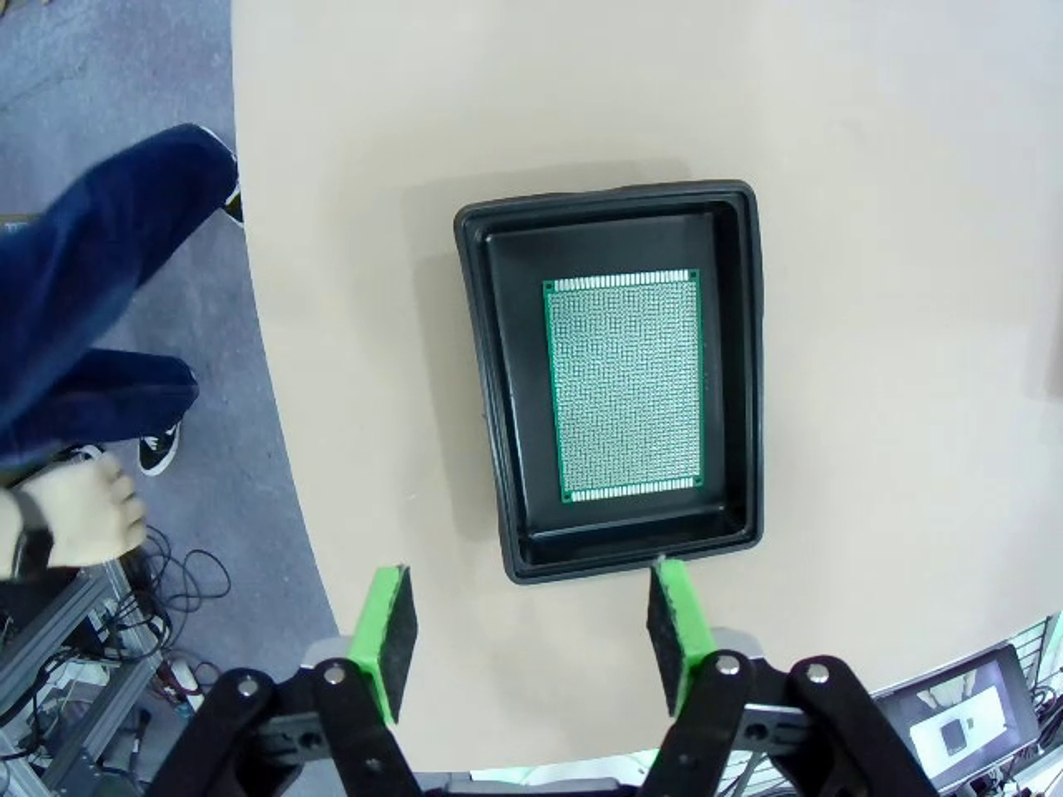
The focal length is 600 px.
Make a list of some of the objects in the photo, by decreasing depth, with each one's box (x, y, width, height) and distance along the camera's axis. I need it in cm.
black sneaker: [138, 422, 43, 55]; 115.9 cm
black sneaker: [56, 443, 49, 19]; 112.8 cm
black monitor: [875, 644, 163, 146]; 52.5 cm
green perforated circuit board: [543, 271, 161, 232]; 29.8 cm
black plastic tray: [455, 181, 307, 402]; 27.9 cm

